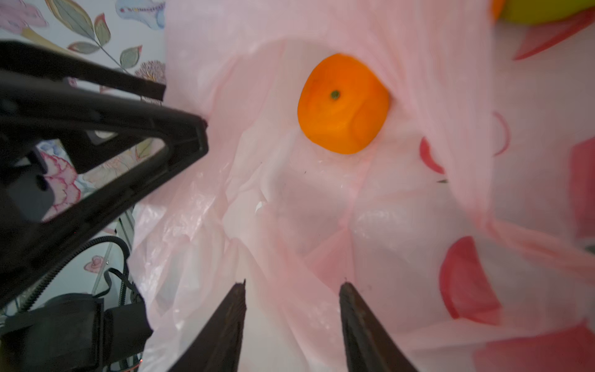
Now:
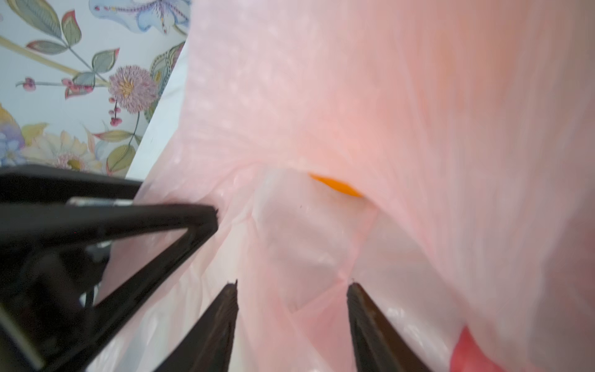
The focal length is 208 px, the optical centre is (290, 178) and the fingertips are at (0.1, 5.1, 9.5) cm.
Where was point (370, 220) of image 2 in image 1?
[364, 172]
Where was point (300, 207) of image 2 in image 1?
[304, 173]
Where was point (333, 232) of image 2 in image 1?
[334, 187]
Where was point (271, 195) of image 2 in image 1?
[278, 168]
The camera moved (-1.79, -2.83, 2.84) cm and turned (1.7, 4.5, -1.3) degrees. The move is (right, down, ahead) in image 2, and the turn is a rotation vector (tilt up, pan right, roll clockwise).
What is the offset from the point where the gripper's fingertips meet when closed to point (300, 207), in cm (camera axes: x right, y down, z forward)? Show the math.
Same point in image 1: (304, 173)
Lens distortion: small, but non-square pixels can throw off triangulation
Depth by eye: about 19.5 cm
Right of the camera: about 0.9 cm
Down from the camera: about 2.5 cm
Offset = (right, down, depth) - fingertips = (0.9, 2.5, 19.5) - (0.1, 5.1, 9.5) = (0.8, -2.6, 10.0) cm
Between the fingers? no
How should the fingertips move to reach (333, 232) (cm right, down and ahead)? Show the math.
Same point in image 1: (334, 187)
Lens distortion: small
Corrected for the turn = (334, 187) rotated by (-1.7, -4.5, 1.3) degrees = (317, 194)
Disparity in y = 194 - 232 = -38 px
Pixels from centre = 194 - 178 = 16 px
Depth = (focal length * move down - pixels from centre * move ahead) / disparity = (208 * (-2.83) - 16 * 2.84) / (-38) = (-588.64 - 45.44) / (-38) = -634.08 / (-38) = 16.7 cm
Right of the camera: about 3.5 cm
Down from the camera: about 4.0 cm
Offset = (right, down, depth) - fingertips = (3.5, 4.0, 16.7) - (0.1, 5.1, 9.5) = (3.4, -1.1, 7.2) cm
Between the fingers? no
